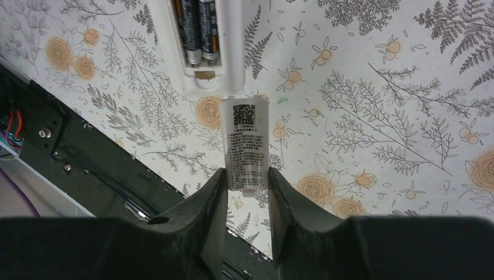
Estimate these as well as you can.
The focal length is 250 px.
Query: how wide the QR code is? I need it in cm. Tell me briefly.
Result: My estimate is 1.1 centimeters.
